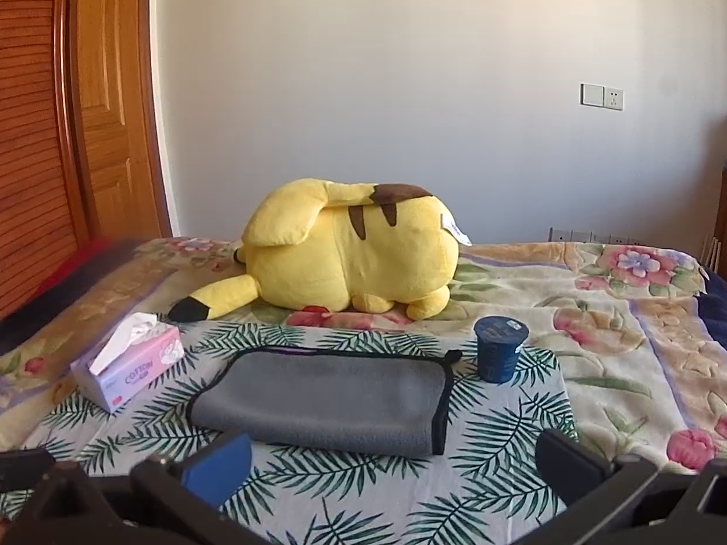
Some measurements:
[request] How long is the dark blue cup at <501, 337> at its longest point?
a: 8 centimeters b: 19 centimeters c: 13 centimeters
[reply] a
[request] depth of the pink tissue box at <155, 350>
a: 12 centimeters b: 25 centimeters c: 113 centimeters d: 53 centimeters
[reply] d
